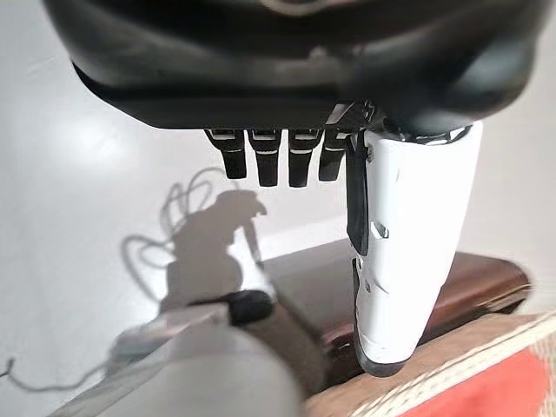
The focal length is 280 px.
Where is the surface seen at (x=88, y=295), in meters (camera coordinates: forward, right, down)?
(0.518, -0.361, 0.168)

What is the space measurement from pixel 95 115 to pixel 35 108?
0.100 meters

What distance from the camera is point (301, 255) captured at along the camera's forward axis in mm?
625

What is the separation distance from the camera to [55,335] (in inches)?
19.69

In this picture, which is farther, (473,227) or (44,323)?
(473,227)

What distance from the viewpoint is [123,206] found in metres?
0.547

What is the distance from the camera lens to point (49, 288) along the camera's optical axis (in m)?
0.505

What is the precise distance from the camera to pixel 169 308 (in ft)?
1.803

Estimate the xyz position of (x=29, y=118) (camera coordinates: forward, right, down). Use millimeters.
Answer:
(523, -474, -159)

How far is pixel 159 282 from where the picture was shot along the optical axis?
1.801 ft

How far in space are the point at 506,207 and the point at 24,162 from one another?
1.079 m

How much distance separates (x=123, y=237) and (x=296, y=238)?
0.344 m

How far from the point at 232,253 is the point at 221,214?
0.277ft

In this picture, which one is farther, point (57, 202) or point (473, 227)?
point (473, 227)

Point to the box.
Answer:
(452, 291)

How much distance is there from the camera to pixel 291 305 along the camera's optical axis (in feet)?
1.996

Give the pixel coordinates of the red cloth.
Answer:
(521, 395)

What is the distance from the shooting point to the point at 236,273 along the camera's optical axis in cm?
58.7
